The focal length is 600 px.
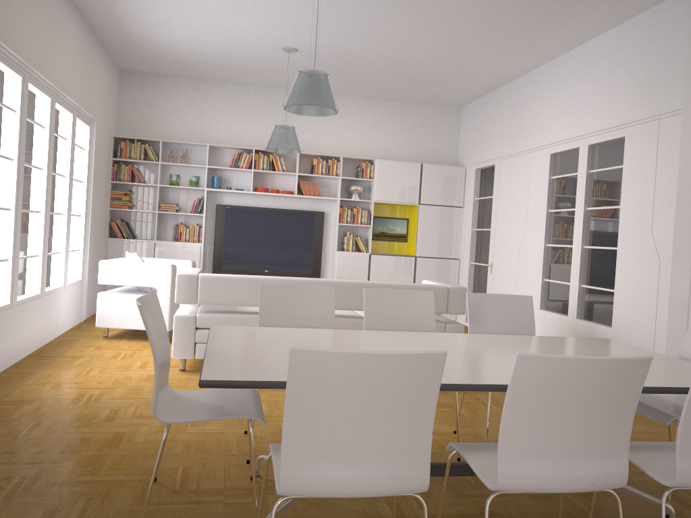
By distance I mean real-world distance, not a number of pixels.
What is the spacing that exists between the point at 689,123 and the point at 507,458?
3.89m

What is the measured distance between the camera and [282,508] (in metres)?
2.47

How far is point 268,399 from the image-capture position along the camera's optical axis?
446 cm

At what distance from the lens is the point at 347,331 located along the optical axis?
3.33m

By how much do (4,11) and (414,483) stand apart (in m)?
4.47

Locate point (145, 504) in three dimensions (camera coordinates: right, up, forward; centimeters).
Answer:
(-80, -103, 239)

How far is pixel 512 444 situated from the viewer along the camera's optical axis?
1.92 metres

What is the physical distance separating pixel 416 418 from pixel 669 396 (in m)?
2.25

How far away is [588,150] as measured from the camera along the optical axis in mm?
6306

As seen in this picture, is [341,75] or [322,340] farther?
[341,75]

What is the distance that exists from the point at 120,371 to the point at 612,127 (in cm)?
508

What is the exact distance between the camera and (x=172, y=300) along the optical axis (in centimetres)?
638

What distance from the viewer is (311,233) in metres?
9.33

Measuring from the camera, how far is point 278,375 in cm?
221

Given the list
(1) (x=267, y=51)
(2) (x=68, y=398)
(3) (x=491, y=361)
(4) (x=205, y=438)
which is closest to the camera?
(3) (x=491, y=361)

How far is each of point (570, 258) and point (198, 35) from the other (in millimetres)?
4966

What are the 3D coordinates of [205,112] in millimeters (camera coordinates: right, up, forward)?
(-2138, 2040, 9136)

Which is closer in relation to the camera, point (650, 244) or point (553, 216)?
point (650, 244)

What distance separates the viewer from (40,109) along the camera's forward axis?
5505mm

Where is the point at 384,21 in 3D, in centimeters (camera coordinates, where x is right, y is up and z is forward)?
(41, 233, 619)

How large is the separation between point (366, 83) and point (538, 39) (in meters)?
2.88

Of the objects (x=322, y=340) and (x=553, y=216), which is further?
(x=553, y=216)

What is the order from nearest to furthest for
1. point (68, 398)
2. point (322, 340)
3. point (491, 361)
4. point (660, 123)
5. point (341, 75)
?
1. point (491, 361)
2. point (322, 340)
3. point (68, 398)
4. point (660, 123)
5. point (341, 75)
